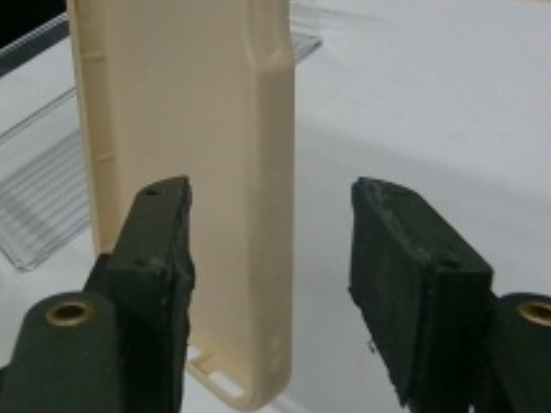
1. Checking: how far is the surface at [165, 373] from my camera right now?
7.6 cm
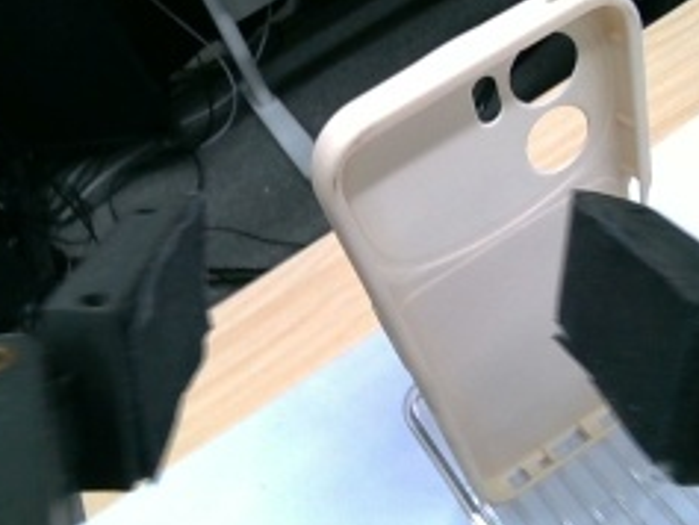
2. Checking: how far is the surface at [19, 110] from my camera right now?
155.4 cm
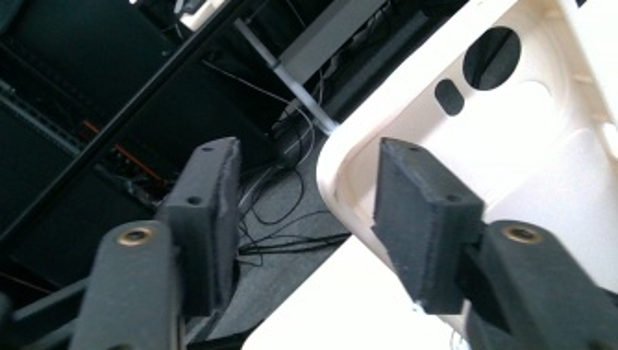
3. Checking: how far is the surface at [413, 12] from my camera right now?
183.6 cm
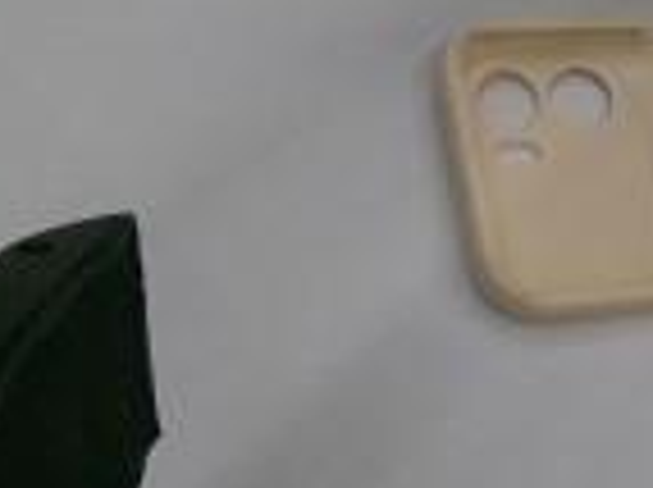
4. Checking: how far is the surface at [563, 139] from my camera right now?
25.9 cm
